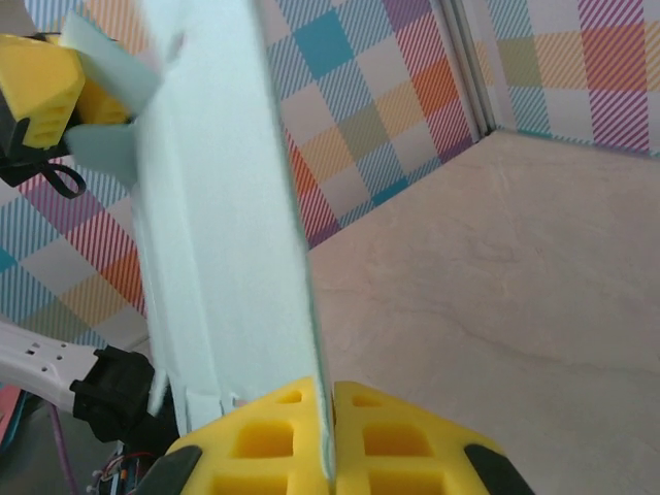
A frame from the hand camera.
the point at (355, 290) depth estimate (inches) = 24.2
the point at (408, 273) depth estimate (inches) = 23.1
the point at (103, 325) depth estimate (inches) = 30.7
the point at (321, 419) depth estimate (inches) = 2.8
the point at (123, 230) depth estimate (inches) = 28.4
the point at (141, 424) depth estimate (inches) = 19.3
